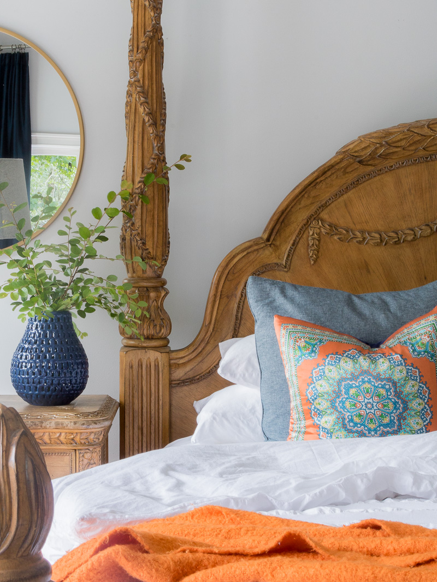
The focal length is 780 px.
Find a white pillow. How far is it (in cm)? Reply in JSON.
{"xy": [229, 417], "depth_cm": 228.0}
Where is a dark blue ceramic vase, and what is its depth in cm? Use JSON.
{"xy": [50, 363], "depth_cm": 233.5}
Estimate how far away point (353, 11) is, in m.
2.754
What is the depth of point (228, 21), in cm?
273.3
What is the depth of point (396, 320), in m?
2.301
